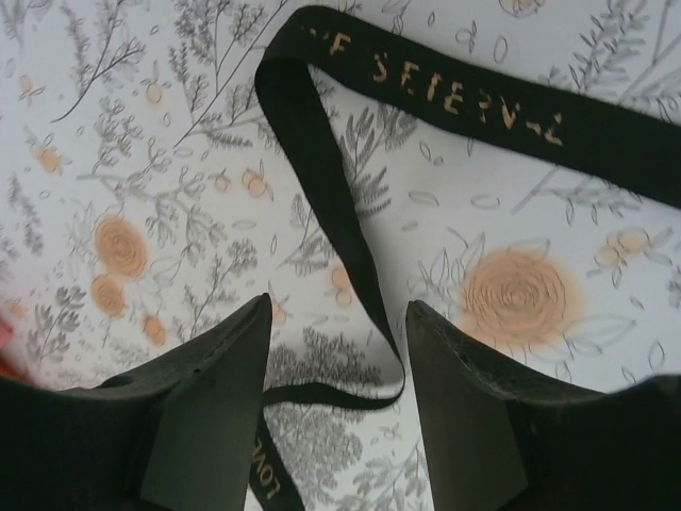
Dragging the black ribbon at (615, 144) to the right in the image: away from the centre or toward the centre?
away from the centre
Compared with the right side of the image, does the left side show less or more of the paper at (154, 210)?
more
